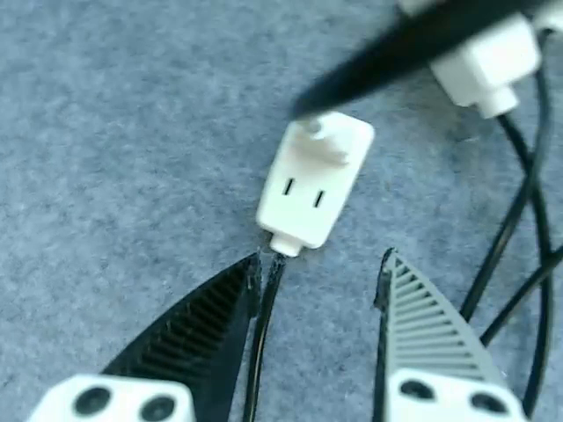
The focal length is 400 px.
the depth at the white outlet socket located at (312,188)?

~5.5 inches.

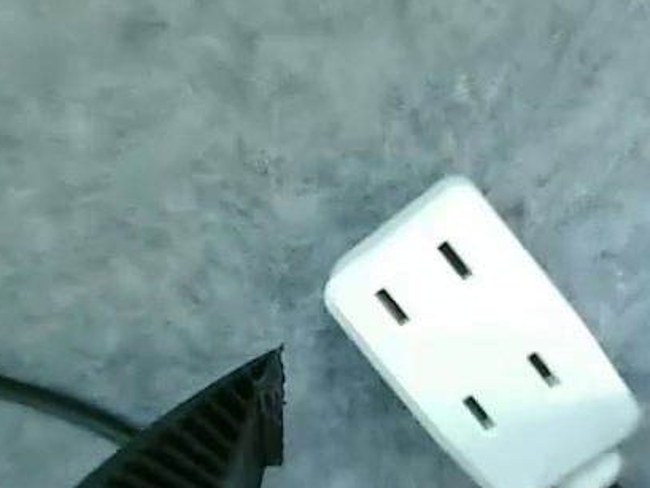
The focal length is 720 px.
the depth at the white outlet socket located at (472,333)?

~4.5 inches.

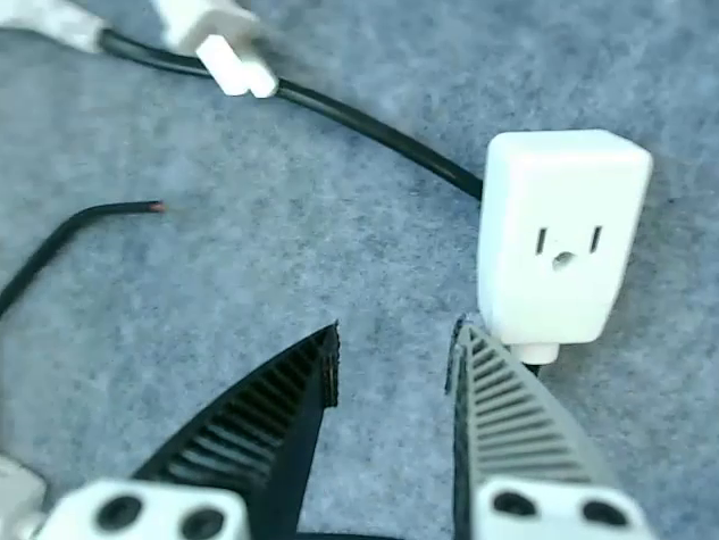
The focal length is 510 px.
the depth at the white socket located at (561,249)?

~4.5 inches.

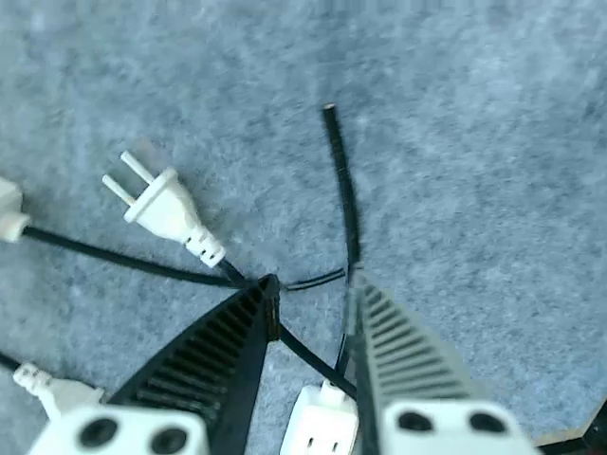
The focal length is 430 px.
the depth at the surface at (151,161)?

~6.5 inches.

